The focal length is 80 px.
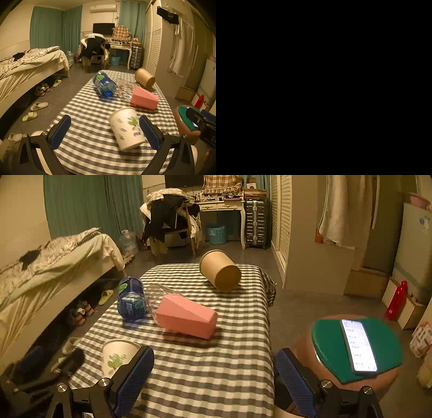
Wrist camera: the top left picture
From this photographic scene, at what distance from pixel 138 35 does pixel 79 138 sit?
9.489 ft

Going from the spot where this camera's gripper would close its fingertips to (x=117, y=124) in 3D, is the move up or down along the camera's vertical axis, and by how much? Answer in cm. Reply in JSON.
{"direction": "down", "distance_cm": 3.2}

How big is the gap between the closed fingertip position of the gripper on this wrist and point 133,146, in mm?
85

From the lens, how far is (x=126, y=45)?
2005 millimetres

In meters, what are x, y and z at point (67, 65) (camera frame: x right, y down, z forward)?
(-0.753, -0.532, 1.507)

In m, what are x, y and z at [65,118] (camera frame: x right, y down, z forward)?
(-0.051, 0.034, 0.095)

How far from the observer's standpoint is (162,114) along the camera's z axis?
240 mm

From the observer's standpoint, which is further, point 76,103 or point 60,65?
point 60,65

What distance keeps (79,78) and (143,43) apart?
7.299ft

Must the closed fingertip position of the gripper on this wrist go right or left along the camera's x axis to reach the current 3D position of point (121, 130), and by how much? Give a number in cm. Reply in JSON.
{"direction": "right", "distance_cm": 3.2}

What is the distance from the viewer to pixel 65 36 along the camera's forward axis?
2.673 metres

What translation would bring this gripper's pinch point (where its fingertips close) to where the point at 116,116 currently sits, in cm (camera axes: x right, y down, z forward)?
(2.5, 1.5, 3.6)

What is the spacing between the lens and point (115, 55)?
2537 mm

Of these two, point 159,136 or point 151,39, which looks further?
point 151,39

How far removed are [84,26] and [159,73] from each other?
9.781ft

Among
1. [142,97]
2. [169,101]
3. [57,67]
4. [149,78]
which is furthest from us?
[57,67]

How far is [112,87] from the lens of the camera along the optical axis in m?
0.302

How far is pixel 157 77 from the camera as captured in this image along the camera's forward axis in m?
1.143

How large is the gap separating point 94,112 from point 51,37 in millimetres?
3528

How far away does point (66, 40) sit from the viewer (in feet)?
9.095

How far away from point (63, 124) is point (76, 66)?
2.558m

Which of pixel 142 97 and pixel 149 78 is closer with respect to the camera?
pixel 142 97

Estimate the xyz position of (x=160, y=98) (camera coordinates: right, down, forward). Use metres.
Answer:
(0.258, 0.030, 0.322)

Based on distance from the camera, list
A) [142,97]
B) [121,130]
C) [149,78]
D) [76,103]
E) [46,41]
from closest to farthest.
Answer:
[121,130] → [142,97] → [76,103] → [149,78] → [46,41]

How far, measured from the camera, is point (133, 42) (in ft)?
6.540

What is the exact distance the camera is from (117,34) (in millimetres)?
2082

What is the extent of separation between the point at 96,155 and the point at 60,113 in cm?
17.1
